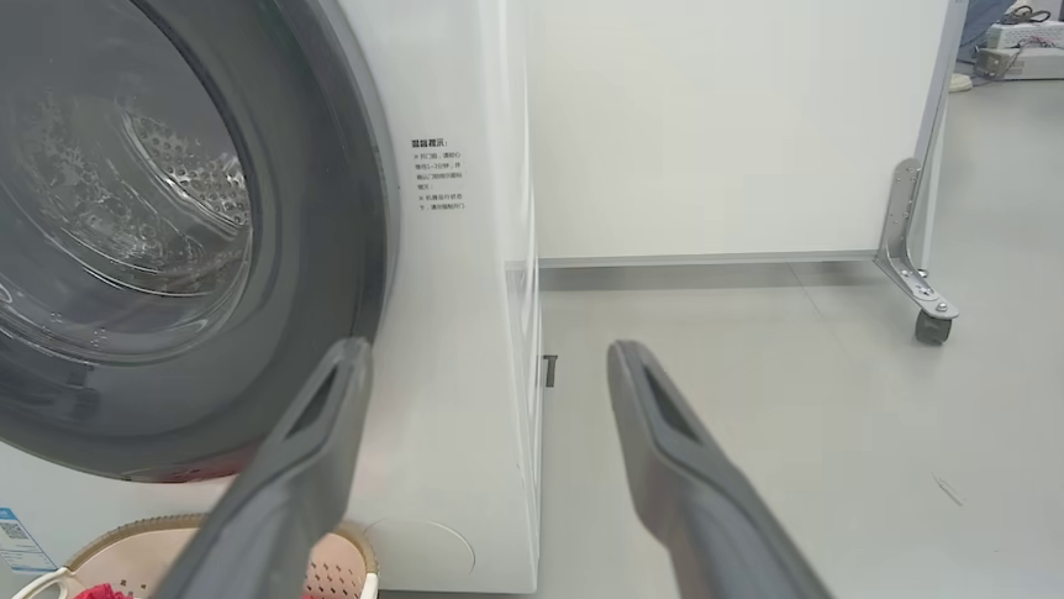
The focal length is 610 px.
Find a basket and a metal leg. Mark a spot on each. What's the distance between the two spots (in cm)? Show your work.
Basket: pixel (128, 557), depth ≈ 51.4 cm
Metal leg: pixel (941, 313), depth ≈ 82.3 cm
Gap across the image ≈ 97.2 cm
Depth gap = 82.3 - 51.4 = 30.9 cm
Distance = sqrt(gap across the image^2 + depth gap^2) = sqrt(97.2^2 + 30.9^2) = 102.0 cm
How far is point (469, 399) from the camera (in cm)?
42.9
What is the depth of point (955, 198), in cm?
122.5
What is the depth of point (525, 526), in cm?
49.4
